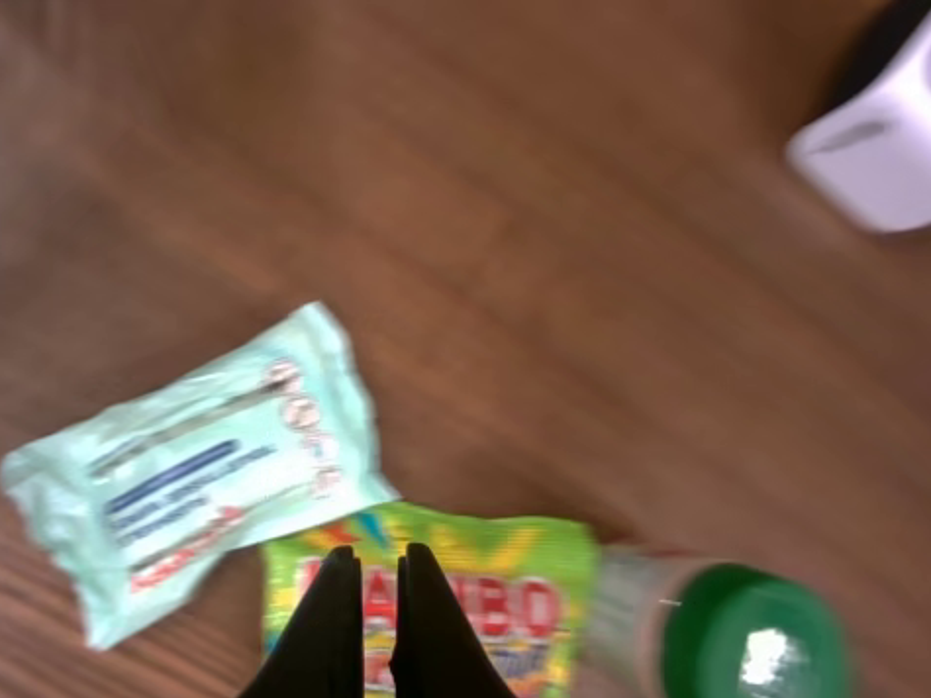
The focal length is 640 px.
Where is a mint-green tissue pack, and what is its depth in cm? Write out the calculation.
Pixel: (228, 461)
Endpoints: (51, 555), (365, 390)
Size in the image = √((365 - 51)² + (555 - 390)²) = 355 px
Real size ≈ 12.8 cm
Distance = focal length × real size / size in the image = 640 × 12.8 / 355 = 23.1 cm
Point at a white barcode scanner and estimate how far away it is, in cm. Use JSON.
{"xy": [902, 153], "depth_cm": 31.4}
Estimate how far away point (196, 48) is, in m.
0.271
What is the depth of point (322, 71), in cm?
28.5
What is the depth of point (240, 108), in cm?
27.3
